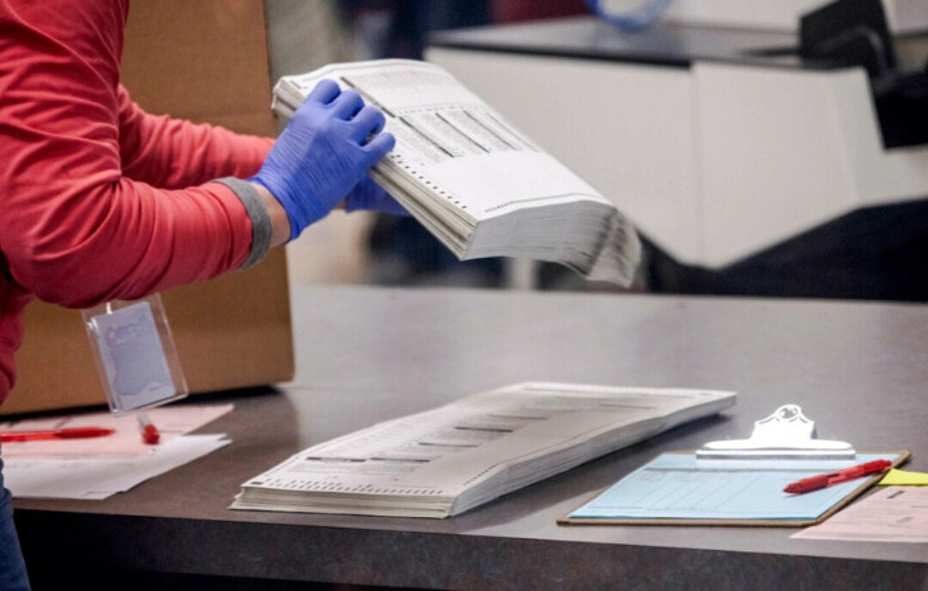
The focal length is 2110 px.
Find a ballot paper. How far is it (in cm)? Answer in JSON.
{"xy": [473, 450], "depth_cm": 201.8}
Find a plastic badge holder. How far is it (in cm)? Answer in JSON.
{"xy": [135, 353], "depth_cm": 222.6}
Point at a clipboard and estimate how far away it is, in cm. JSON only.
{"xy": [736, 481], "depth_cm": 189.3}
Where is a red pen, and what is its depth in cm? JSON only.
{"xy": [837, 476], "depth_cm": 186.5}
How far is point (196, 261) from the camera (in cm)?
191.5
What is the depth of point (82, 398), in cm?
243.1
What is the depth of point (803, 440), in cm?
195.4
